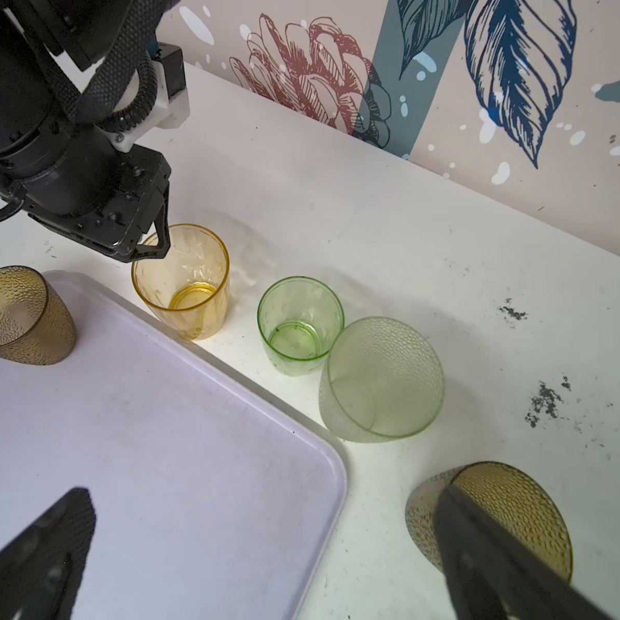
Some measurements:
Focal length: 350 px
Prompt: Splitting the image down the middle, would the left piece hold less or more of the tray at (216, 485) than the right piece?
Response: more

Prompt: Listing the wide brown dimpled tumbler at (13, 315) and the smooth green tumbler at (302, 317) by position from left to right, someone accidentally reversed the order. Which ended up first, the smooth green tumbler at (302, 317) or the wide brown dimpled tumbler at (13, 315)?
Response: the smooth green tumbler

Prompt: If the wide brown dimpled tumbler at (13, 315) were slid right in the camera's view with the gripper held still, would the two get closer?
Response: yes

